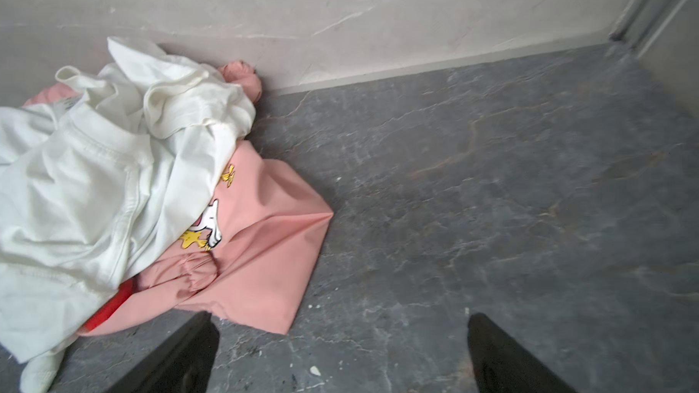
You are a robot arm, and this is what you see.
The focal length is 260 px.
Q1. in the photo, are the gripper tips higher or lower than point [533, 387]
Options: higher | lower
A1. higher

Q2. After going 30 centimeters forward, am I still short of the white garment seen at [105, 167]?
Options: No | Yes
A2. No

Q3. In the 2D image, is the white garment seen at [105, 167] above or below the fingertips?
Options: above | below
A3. above

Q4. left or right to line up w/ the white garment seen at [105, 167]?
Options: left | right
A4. left

